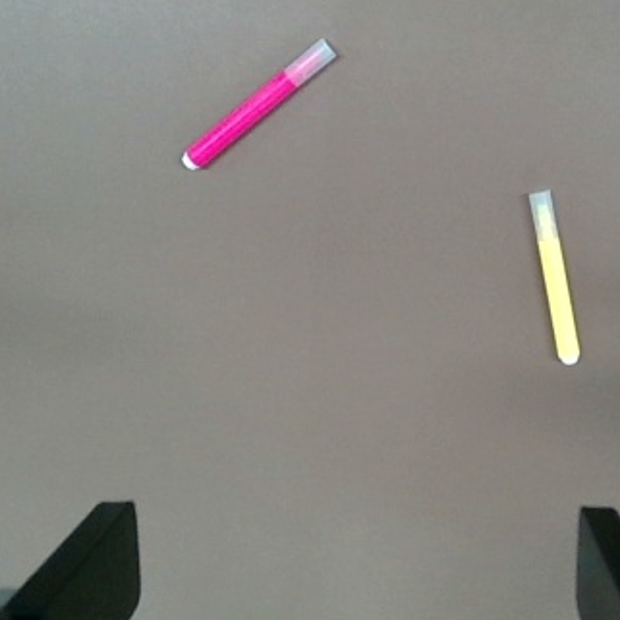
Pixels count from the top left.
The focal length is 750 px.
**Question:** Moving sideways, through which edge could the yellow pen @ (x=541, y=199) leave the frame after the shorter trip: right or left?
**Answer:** right

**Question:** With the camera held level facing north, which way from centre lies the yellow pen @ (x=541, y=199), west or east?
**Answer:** east

